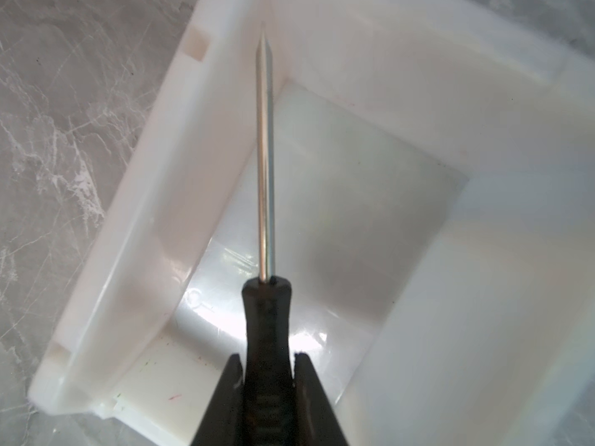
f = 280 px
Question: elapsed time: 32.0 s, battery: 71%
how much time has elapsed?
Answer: 32.0 s have elapsed.

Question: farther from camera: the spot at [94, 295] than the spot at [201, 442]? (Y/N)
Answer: Y

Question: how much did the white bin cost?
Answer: can't tell from the photo

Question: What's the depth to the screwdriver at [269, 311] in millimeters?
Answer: 88 millimetres

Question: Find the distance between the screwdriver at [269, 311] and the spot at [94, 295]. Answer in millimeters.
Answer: 54 millimetres

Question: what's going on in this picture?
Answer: a gripper is holding a screwdriver with a black handle and a metal shaft over an empty white plastic bin on a grey marbled surface.

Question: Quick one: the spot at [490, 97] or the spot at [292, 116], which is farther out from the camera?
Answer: The spot at [292, 116]

